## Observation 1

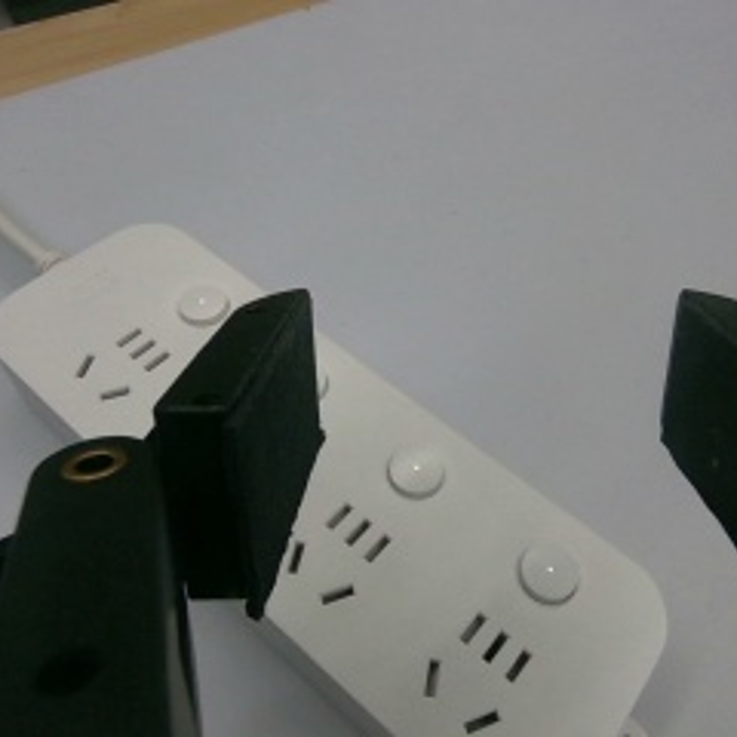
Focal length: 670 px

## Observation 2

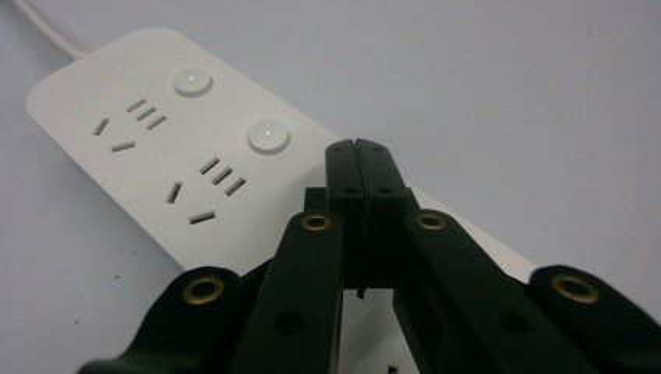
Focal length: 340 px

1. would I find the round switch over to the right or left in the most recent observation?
left
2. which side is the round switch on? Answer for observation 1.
right
